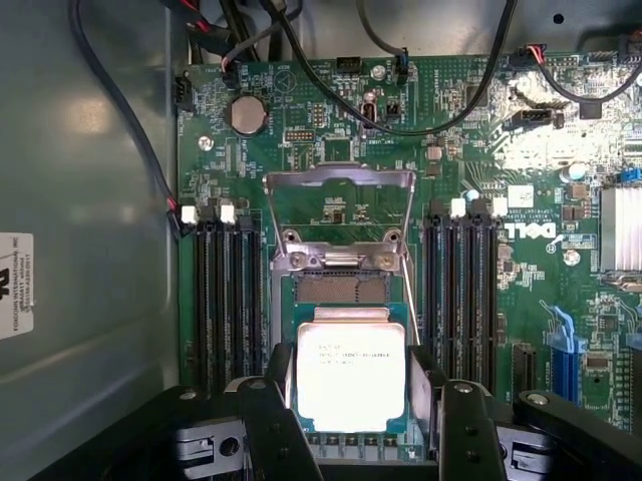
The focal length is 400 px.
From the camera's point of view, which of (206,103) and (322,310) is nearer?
(322,310)

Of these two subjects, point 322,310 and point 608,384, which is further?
point 608,384

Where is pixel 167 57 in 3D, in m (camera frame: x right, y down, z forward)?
(-0.082, -0.101, 0.210)

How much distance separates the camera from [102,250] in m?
0.158

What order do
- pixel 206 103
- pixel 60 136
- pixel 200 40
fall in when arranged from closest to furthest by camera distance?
pixel 60 136 < pixel 200 40 < pixel 206 103

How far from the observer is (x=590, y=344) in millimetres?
206

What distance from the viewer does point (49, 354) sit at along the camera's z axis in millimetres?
129

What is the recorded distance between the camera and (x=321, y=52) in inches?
8.90

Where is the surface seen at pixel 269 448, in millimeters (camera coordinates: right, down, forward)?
(-10, 40, 78)

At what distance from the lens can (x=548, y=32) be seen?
218 mm

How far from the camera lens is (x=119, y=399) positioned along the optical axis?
172 millimetres

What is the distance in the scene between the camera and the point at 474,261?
0.206 m

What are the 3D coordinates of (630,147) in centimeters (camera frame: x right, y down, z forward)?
(16.1, -5.1, 20.3)

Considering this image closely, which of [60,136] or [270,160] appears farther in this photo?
[270,160]

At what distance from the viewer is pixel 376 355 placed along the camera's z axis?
0.141 meters

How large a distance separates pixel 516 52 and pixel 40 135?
0.691 ft

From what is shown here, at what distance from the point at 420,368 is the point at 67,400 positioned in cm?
12.4

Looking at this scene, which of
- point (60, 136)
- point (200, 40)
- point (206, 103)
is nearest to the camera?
point (60, 136)

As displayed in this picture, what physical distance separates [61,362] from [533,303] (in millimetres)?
215

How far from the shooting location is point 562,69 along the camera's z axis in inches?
8.05

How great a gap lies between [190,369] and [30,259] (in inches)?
4.76

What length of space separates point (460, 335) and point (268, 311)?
0.103 m

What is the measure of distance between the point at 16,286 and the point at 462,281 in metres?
0.188
